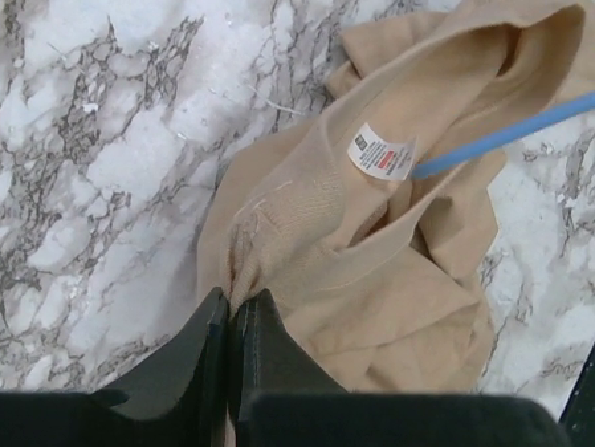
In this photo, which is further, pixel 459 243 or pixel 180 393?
pixel 459 243

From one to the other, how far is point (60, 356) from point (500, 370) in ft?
0.988

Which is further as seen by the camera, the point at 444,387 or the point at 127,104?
the point at 444,387

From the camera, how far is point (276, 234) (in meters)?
0.138

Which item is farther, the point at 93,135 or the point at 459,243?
the point at 459,243

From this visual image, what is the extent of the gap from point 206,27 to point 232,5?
0.024m

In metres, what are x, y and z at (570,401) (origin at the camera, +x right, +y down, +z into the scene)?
(0.208, 0.135, 0.404)

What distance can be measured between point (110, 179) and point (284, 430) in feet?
0.986

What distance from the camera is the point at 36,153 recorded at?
29.5 cm

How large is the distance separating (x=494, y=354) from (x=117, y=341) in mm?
264

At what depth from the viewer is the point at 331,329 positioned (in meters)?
0.299

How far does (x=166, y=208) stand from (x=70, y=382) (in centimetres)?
11.6

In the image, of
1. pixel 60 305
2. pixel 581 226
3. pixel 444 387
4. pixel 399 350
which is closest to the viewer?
pixel 60 305

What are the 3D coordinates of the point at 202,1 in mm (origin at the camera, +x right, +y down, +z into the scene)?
(-62, -143, 335)

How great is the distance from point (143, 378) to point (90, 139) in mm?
257

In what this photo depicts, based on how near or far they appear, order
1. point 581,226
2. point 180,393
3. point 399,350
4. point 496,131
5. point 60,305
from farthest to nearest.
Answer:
1. point 581,226
2. point 399,350
3. point 60,305
4. point 496,131
5. point 180,393

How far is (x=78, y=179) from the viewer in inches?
11.88

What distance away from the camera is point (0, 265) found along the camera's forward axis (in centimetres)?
28.4

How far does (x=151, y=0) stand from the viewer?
324 mm

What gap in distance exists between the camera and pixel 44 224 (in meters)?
0.294

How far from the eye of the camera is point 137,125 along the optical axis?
0.315 m

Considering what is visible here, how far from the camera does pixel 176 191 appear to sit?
1.050ft

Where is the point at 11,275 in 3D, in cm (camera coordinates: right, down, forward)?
(-16.4, 3.0, 28.6)
